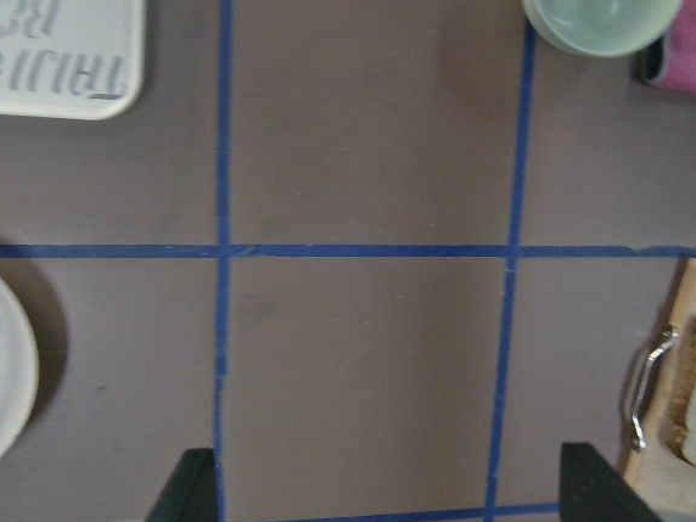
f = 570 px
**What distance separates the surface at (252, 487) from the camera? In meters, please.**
Somewhere near 0.48 m.

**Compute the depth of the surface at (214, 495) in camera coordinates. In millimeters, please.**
Roughly 146 mm.

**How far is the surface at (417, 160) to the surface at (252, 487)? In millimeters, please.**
Somewhere around 305 mm.

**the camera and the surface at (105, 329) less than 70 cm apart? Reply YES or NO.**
YES

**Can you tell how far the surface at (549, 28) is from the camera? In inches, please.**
Depth: 16 in.

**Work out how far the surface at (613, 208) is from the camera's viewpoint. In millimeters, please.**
Roughly 480 mm.

